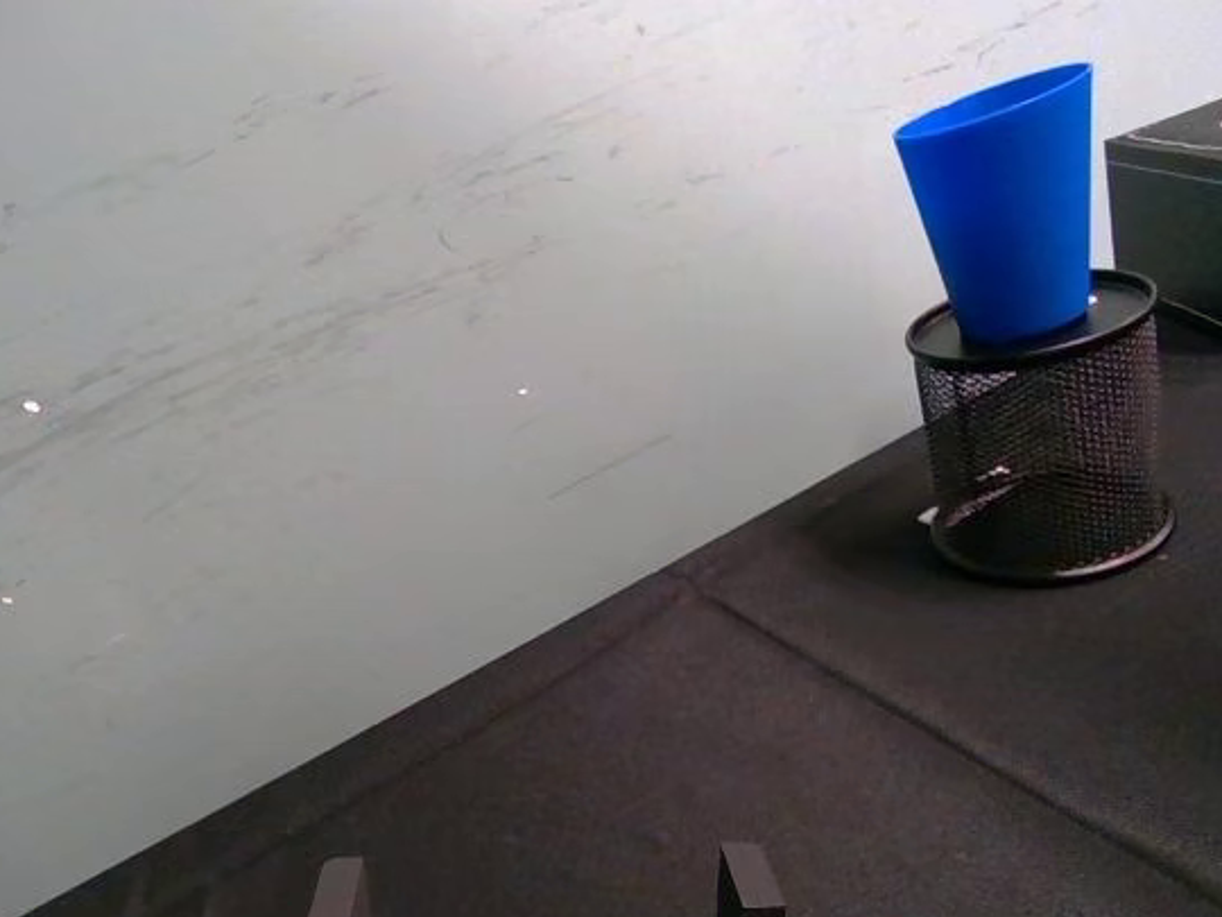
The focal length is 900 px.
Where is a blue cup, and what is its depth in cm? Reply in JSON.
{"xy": [999, 159], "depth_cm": 29.4}
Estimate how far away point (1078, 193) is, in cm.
30.2
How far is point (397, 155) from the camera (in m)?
0.609
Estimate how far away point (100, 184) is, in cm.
56.1
